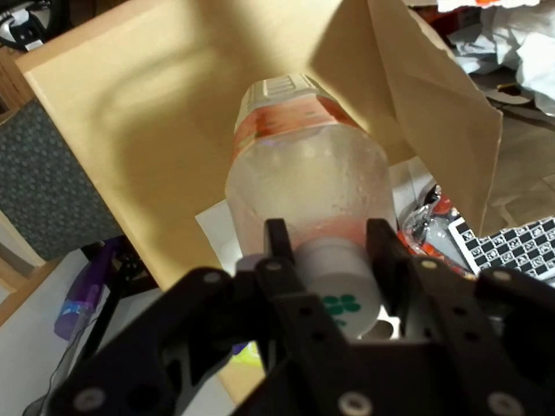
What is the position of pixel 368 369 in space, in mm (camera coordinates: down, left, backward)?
(34, -19, -90)

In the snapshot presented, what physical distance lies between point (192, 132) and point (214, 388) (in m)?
0.730

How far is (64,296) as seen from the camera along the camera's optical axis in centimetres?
145.5

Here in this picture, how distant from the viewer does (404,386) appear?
86 millimetres

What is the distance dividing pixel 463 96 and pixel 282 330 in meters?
0.311

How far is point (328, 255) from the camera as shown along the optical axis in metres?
0.154

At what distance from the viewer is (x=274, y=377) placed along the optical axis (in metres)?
0.087

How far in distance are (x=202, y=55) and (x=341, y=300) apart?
0.590 m

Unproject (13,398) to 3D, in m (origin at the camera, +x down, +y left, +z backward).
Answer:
(0.538, 0.743, -1.153)

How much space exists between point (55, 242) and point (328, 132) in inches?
47.28

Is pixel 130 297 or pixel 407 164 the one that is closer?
pixel 407 164

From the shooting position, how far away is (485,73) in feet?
1.763

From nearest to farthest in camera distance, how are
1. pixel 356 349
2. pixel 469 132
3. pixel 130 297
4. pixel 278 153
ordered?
pixel 356 349, pixel 278 153, pixel 469 132, pixel 130 297

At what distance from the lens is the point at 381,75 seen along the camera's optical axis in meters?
0.665

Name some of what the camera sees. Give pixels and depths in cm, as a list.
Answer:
- bottle (311, 173): 18.1 cm

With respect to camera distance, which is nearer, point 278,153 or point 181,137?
point 278,153

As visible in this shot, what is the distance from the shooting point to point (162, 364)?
88mm

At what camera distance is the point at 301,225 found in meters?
0.172
